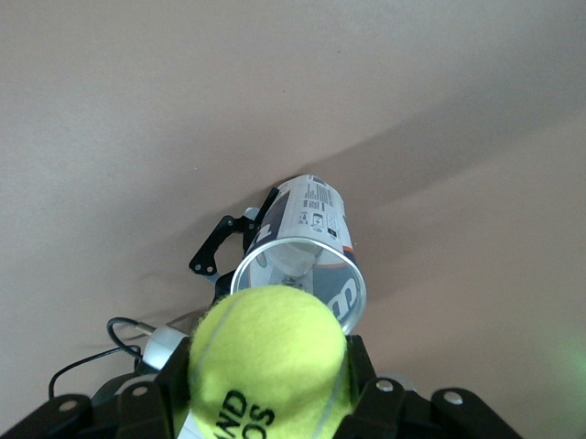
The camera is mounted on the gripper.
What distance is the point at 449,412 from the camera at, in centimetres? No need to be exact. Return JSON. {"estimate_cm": 10}
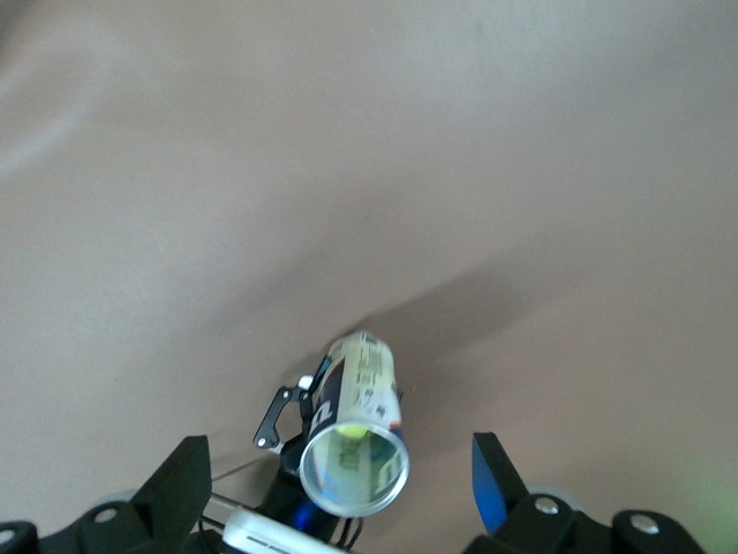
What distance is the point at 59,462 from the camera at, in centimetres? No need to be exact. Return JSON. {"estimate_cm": 59}
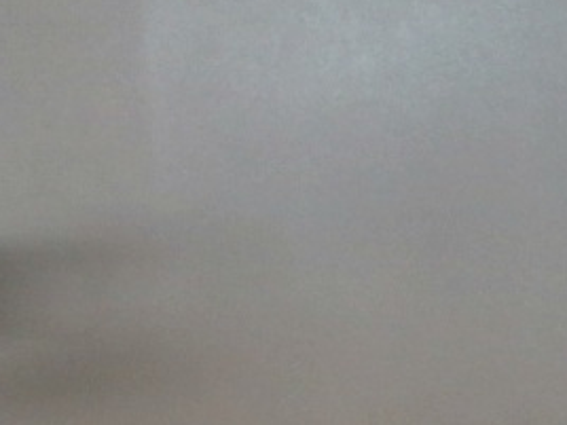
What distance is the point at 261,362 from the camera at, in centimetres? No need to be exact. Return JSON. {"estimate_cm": 66}
